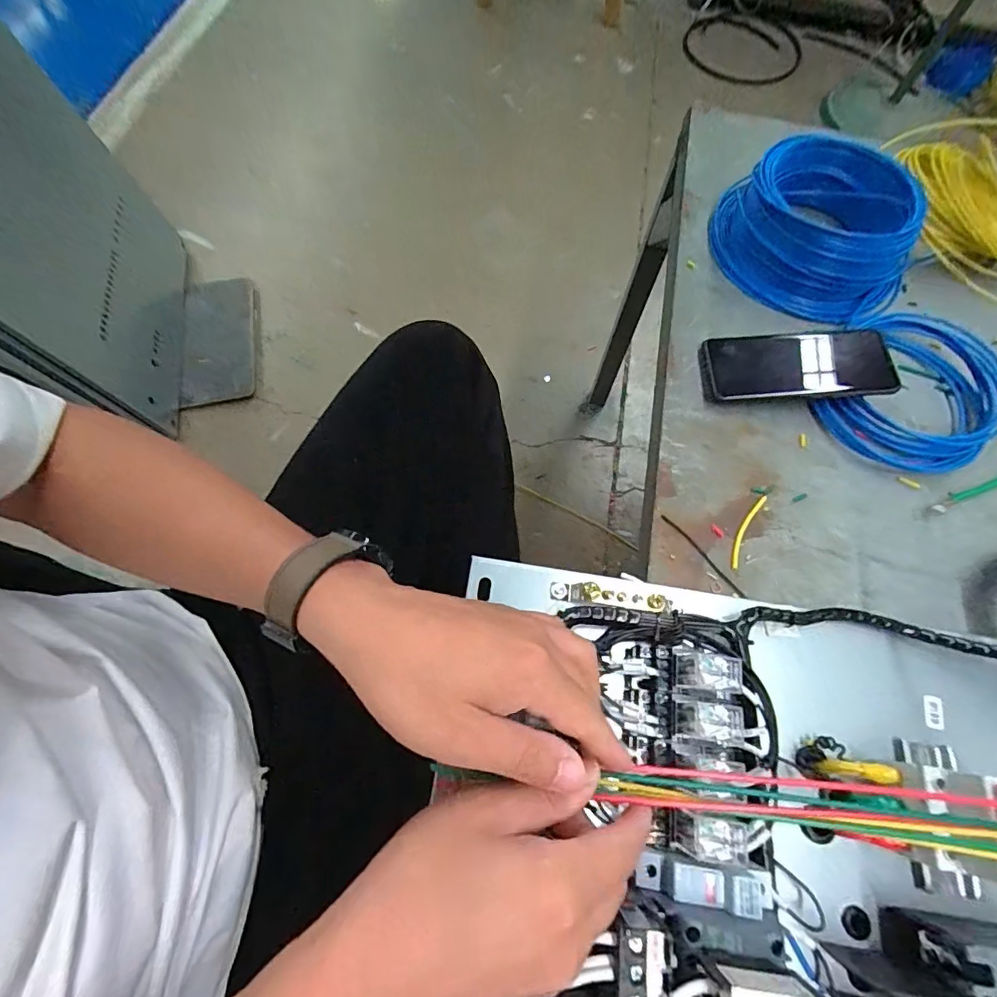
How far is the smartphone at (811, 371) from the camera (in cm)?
48.4
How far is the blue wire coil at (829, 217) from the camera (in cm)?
52.4
